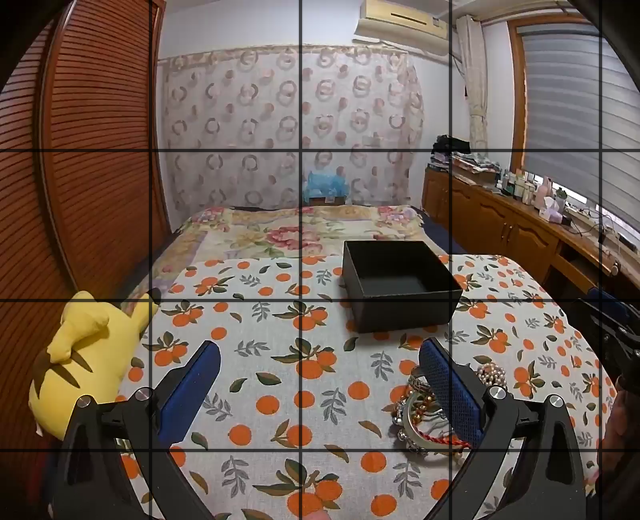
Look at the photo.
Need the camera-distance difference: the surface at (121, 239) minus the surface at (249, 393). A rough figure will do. My estimate is 54 cm.
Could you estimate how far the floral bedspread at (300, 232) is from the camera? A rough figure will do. About 124 cm.
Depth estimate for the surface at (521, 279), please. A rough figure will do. I'd say 37 cm.
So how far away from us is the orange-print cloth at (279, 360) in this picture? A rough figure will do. 25 cm from the camera.
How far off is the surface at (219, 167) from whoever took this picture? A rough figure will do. The surface at (219, 167) sits about 187 cm away.
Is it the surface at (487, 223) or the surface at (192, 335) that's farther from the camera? The farther one is the surface at (487, 223).
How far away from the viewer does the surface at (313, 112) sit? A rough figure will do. That's 174 cm.
